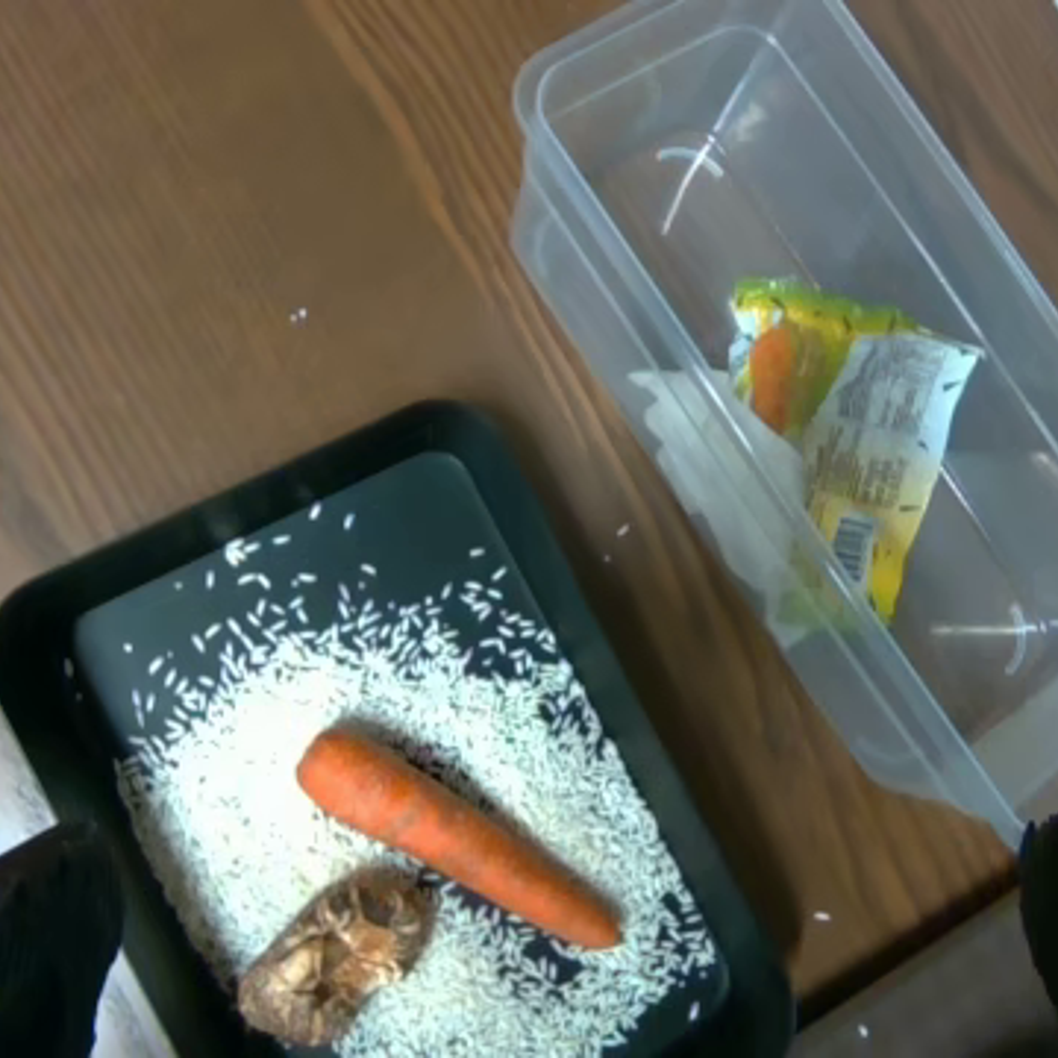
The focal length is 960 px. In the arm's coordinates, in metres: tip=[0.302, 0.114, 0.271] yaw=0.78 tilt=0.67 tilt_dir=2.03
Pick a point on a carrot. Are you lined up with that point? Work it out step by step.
Carrot: at (362, 780)
Spot straight below the gripper: (389, 739)
Error right in the image ~ -0.010 m
Error up in the image ~ -0.013 m
Image right, in the arm's axes = (cos(yaw), sin(yaw)) = (cos(0.78), sin(0.78)) = (0.711, 0.703)
Image up, in the arm's axes = (-sin(yaw), cos(yaw)) = (-0.703, 0.711)
Move = error right * image right + error up * image up = -0.010 * (0.711, 0.703) + (-0.013) * (-0.703, 0.711) = (0.002, -0.016) m
Target = tip + move = (0.302, 0.114) + (0.002, -0.016) = (0.304, 0.098) m
Distance to move = sqrt(0.002**2 + (-0.016)**2) = 0.016 m
Lined up (within 0.02 m)? 0.016 < 0.02, so yes
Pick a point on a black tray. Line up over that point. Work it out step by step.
Black tray: at (48, 700)
Spot straight below the gripper: (389, 739)
Error right in the image ~ -0.118 m
Error up in the image ~ 0.013 m
Image right, in the arm's axes = (cos(yaw), sin(yaw)) = (cos(0.78), sin(0.78)) = (0.711, 0.703)
Image up, in the arm's axes = (-sin(yaw), cos(yaw)) = (-0.703, 0.711)
Move = error right * image right + error up * image up = -0.118 * (0.711, 0.703) + 0.013 * (-0.703, 0.711) = (-0.093, -0.074) m
Target = tip + move = (0.302, 0.114) + (-0.093, -0.074) = (0.209, 0.040) m
Distance to move = sqrt((-0.093)**2 + (-0.074)**2) = 0.119 m
Lined up already (within 0.02 m)? 0.119 >= 0.02, so no
